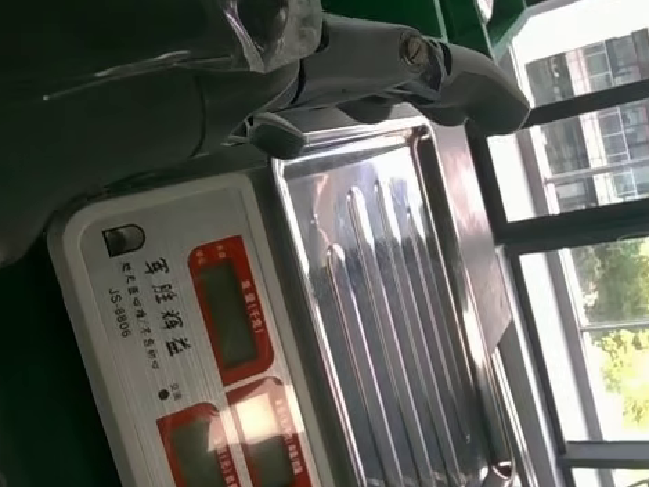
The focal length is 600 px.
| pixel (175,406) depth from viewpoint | 26.9 cm |
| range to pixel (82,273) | 25.1 cm |
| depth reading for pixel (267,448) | 28.9 cm |
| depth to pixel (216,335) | 27.4 cm |
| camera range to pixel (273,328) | 28.5 cm |
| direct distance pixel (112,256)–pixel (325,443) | 13.8 cm |
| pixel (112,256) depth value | 25.5 cm |
